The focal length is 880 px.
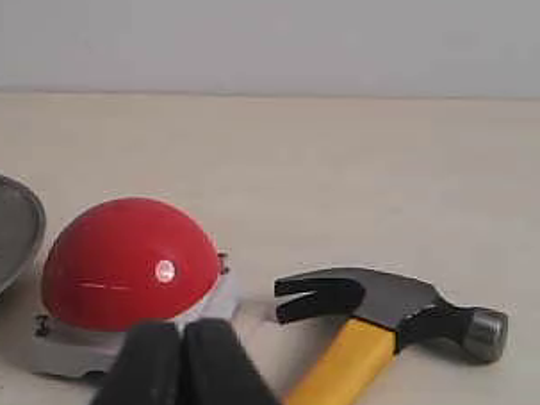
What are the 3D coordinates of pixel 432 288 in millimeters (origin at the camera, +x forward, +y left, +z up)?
(446, -78, -41)

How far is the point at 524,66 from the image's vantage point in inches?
25.65

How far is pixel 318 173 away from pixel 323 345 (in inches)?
6.75

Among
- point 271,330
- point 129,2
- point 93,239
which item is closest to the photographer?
point 93,239

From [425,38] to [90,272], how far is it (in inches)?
13.69

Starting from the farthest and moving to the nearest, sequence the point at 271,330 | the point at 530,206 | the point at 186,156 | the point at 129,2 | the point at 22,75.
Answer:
the point at 22,75
the point at 129,2
the point at 186,156
the point at 530,206
the point at 271,330

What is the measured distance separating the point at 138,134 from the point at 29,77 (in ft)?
0.51

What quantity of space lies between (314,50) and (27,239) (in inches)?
10.85

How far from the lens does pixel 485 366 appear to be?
0.44 meters

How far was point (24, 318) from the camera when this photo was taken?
0.48 metres

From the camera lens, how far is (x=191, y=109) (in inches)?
27.59

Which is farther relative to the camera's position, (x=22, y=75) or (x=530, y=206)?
(x=22, y=75)

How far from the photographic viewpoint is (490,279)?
0.49 meters

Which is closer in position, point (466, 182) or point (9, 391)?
point (9, 391)

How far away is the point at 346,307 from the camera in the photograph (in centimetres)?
46.3

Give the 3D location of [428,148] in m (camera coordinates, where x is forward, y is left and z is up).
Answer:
(0.620, -0.108, 0.037)

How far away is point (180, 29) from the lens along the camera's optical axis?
696 mm

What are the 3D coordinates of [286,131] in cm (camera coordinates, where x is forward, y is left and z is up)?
(65.8, -1.2, 5.3)

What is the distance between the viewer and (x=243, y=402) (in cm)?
9.4

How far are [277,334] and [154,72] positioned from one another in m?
0.33

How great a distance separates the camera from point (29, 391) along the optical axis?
0.44m

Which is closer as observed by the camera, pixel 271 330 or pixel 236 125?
pixel 271 330

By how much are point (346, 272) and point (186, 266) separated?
0.09 m
